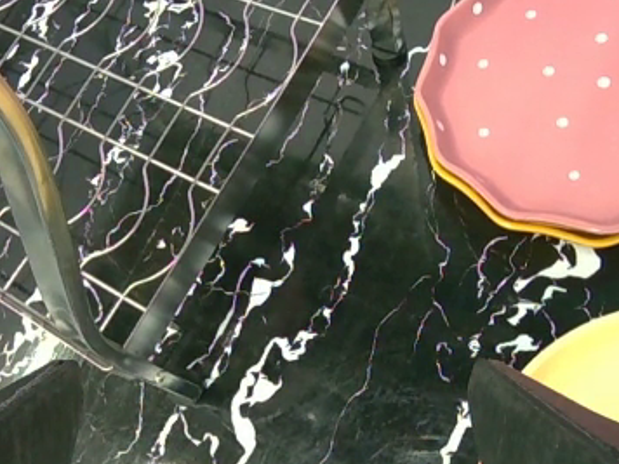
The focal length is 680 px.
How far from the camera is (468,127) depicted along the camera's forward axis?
0.411 metres

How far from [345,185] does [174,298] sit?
136 millimetres

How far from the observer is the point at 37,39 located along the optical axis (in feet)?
1.811

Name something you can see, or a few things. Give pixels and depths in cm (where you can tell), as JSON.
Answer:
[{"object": "dotted plate", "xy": [605, 73], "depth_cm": 40.1}, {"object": "rack", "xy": [33, 92]}]

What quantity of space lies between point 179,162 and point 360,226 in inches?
5.46

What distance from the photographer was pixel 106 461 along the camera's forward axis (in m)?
0.409

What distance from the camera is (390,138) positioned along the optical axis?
449 millimetres

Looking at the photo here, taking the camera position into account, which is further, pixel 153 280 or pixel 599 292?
pixel 153 280

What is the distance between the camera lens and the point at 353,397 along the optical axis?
39.1 centimetres

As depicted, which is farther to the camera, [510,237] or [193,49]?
[193,49]

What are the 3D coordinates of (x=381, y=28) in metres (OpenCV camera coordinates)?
(0.046, -0.129, 0.447)

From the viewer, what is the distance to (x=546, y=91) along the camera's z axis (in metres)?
0.407

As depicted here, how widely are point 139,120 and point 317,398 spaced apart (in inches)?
9.56

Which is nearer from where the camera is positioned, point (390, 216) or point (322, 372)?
point (322, 372)

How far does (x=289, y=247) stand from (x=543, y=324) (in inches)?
6.24

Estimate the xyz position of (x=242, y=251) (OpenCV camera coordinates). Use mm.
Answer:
(-44, 13, 442)

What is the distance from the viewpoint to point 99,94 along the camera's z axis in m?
0.516

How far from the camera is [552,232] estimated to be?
0.375 metres
